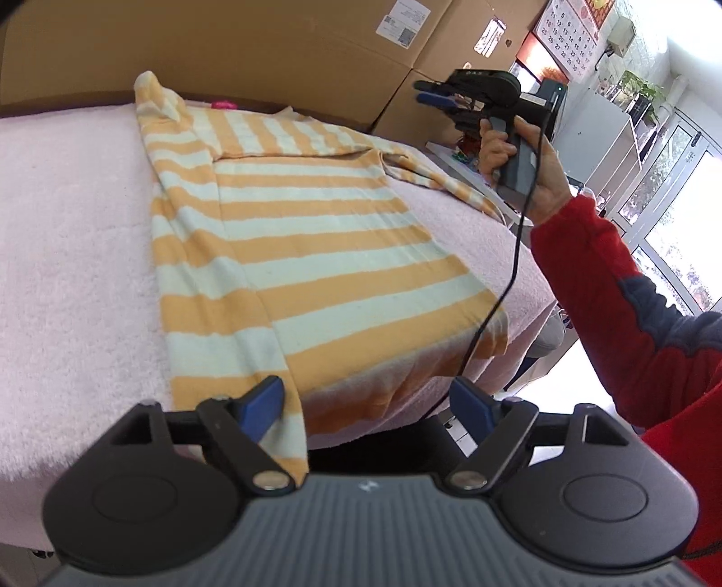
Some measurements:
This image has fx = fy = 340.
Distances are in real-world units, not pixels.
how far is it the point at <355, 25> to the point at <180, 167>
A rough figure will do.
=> 37 cm
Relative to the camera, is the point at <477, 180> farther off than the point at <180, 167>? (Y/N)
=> Y
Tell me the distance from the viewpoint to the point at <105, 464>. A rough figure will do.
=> 5 cm
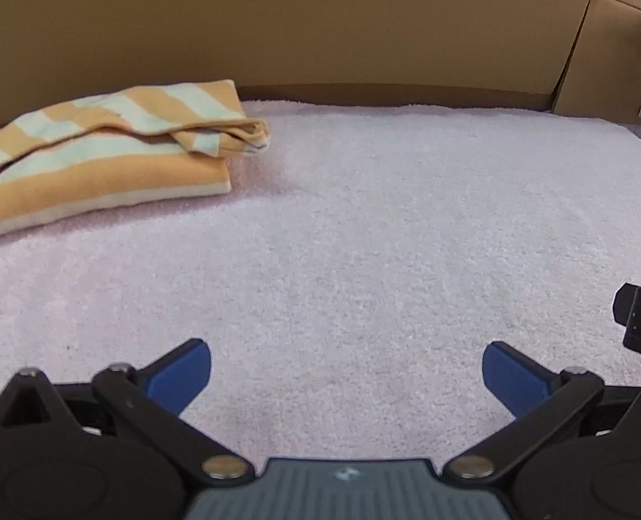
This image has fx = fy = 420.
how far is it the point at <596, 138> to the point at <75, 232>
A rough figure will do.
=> 49 cm
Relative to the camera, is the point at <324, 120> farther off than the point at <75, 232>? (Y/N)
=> Y
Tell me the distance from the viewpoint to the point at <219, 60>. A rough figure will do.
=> 34 cm
